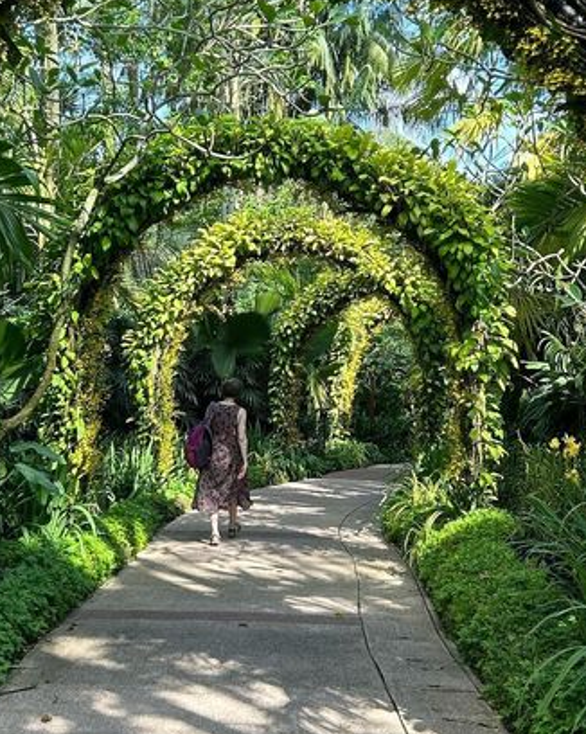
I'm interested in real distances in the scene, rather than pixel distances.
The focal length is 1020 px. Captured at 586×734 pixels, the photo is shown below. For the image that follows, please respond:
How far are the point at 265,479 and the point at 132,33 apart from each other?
990cm

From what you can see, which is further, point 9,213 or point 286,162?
point 286,162

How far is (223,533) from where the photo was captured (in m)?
10.9

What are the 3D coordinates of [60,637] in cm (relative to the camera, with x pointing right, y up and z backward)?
(-139, -161, -612)

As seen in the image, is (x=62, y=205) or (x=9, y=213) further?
(x=62, y=205)

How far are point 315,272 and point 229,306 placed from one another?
2939mm

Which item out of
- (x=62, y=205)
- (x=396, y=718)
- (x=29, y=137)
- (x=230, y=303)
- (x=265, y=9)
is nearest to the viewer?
(x=396, y=718)

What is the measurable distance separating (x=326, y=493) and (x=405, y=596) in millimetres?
8266

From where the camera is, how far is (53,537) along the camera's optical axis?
7664mm

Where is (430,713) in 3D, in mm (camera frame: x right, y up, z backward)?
(643, -1620, -4888)

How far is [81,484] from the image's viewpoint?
9137 millimetres

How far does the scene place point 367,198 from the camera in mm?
8966

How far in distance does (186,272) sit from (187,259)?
149 mm

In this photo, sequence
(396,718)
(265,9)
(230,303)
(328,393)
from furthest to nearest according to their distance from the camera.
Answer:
(328,393)
(230,303)
(265,9)
(396,718)

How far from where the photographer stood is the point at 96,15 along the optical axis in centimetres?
853

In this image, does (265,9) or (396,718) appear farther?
(265,9)

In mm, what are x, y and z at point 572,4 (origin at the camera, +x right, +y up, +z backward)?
(1114, 1446, -4006)

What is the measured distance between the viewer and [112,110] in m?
8.90

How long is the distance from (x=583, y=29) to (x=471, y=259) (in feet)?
15.5

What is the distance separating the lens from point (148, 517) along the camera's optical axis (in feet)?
35.3

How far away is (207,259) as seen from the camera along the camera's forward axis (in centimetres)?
1179

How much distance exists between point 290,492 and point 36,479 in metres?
8.90

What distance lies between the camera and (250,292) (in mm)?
20977
